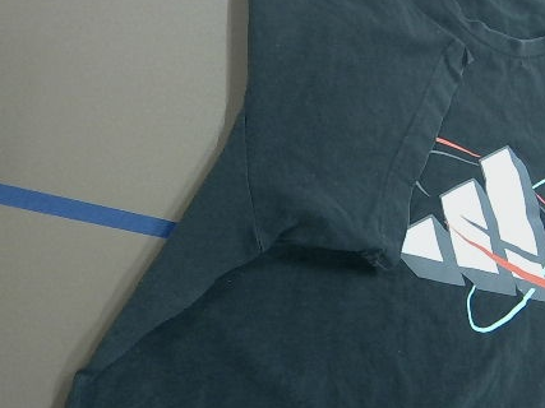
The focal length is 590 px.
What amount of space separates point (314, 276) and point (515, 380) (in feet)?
0.584

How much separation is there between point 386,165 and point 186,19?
15.9 centimetres

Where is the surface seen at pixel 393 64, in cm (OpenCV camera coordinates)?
(8.6, -9.9, 41.6)

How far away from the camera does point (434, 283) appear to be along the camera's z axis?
403 mm

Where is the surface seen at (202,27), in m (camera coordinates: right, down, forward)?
(-0.042, -0.107, 0.354)

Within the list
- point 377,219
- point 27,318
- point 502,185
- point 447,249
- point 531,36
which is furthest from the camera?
point 531,36

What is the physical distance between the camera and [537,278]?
0.450 meters

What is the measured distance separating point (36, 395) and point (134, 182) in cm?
11.4

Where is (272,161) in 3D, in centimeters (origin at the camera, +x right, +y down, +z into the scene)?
(0.0, -2.6, 35.3)

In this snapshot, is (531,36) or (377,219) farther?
(531,36)

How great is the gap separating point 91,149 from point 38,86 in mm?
42

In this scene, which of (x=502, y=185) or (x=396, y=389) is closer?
(x=396, y=389)

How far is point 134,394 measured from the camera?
1.007 feet

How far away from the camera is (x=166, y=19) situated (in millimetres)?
345

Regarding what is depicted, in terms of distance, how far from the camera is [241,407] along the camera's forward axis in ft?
1.084

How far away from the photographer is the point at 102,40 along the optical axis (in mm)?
326

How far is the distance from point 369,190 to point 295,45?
0.105m

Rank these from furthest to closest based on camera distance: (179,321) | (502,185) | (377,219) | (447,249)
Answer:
(502,185), (447,249), (377,219), (179,321)

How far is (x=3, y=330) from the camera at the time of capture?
0.286 meters

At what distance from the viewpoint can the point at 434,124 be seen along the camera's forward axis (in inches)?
16.70

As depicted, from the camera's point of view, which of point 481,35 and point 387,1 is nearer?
point 387,1

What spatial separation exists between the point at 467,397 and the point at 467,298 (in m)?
0.065

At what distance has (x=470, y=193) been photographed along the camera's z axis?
0.432 m
